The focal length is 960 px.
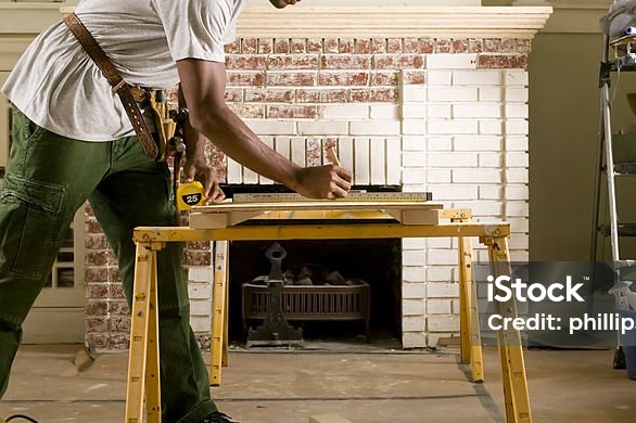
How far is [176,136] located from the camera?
2695 millimetres

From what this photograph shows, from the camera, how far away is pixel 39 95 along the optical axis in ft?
7.97

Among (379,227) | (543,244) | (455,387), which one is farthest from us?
(543,244)

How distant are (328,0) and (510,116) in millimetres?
1036

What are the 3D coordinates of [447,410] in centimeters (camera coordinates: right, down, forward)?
(43, 66, 322)

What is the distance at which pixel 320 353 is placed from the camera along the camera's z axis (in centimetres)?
443

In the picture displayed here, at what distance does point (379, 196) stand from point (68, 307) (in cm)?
299

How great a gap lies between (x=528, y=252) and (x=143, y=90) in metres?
2.63

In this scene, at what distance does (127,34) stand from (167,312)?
0.79 meters

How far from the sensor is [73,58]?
243cm

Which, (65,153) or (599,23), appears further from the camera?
(599,23)

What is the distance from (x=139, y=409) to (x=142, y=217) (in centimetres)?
62

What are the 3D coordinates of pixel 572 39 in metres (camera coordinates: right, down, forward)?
(1.37, -0.92, 5.09)

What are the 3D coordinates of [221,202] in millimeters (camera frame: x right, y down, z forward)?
(-247, -24, 2497)

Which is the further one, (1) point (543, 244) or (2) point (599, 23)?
(1) point (543, 244)

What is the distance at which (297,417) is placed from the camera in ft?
10.3

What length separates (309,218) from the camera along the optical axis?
215cm

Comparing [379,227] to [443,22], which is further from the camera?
[443,22]

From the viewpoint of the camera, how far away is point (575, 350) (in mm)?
4449

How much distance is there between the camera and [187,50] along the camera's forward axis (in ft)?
7.18

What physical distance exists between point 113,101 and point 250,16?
205 centimetres

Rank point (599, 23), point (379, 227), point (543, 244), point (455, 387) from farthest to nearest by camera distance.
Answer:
point (543, 244) → point (599, 23) → point (455, 387) → point (379, 227)

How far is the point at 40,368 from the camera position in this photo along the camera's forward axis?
13.6 feet
